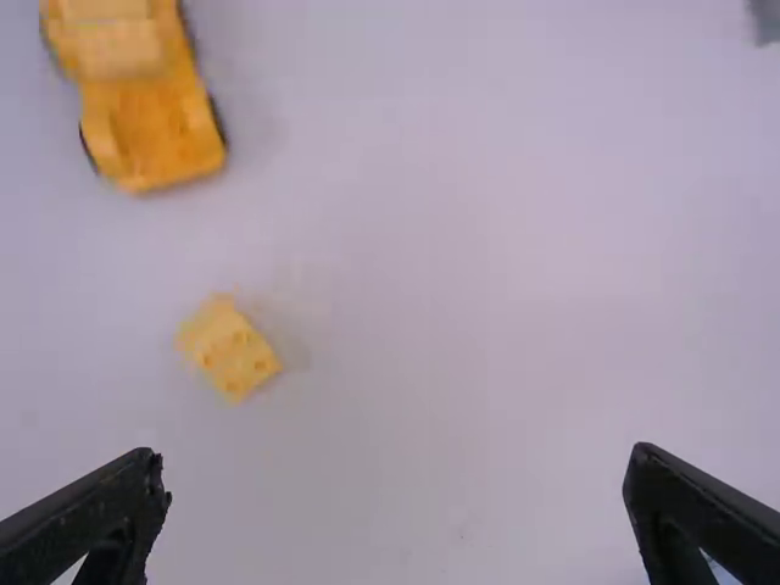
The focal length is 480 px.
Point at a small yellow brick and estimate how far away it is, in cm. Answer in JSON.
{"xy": [217, 340], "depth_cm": 22.4}
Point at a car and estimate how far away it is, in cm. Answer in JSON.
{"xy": [150, 128], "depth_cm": 21.7}
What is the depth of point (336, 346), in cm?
26.1
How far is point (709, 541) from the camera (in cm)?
7.0
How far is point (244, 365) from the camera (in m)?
0.228
